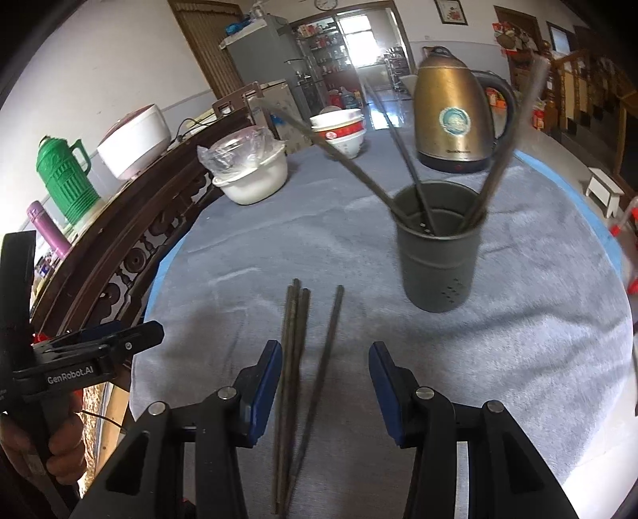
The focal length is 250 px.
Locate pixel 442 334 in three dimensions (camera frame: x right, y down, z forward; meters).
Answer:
(0.110, 0.049, 0.204)

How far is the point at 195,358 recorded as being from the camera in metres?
0.277

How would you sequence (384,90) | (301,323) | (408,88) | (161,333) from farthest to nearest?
(384,90) > (408,88) > (301,323) > (161,333)

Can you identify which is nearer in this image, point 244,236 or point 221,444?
point 221,444

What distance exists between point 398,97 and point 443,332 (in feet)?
15.681

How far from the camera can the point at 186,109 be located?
1.489m

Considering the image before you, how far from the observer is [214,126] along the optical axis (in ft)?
2.070

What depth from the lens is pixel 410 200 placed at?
0.197 metres

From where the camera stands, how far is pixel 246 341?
27.3 cm

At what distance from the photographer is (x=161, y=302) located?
1.273 ft

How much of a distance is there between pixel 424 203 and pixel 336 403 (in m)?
0.193

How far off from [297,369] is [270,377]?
0.144 m

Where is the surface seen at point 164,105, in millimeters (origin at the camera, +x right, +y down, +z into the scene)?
(-1268, -1406, 1268)

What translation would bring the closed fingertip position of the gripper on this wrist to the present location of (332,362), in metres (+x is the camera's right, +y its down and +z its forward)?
(0.008, 0.039, 0.095)

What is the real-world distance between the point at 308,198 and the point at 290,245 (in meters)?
0.129

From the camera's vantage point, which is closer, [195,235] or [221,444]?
[221,444]

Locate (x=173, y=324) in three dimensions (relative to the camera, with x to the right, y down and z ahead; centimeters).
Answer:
(-24.0, 6.9, 33.8)

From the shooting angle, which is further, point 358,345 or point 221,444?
point 358,345

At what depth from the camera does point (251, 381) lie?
0.084 m

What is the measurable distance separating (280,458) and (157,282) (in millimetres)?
444

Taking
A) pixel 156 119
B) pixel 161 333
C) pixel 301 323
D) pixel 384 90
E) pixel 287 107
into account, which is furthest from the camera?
pixel 384 90

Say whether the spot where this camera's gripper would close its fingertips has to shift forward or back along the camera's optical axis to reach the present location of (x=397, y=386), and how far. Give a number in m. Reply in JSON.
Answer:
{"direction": "back", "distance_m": 0.055}

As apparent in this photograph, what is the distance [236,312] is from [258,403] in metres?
0.252

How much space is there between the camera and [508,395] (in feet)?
0.475

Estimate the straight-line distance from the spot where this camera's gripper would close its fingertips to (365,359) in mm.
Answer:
100

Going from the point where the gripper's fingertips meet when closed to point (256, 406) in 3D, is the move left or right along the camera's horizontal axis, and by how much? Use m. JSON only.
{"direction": "left", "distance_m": 0.023}

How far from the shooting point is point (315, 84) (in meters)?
2.550
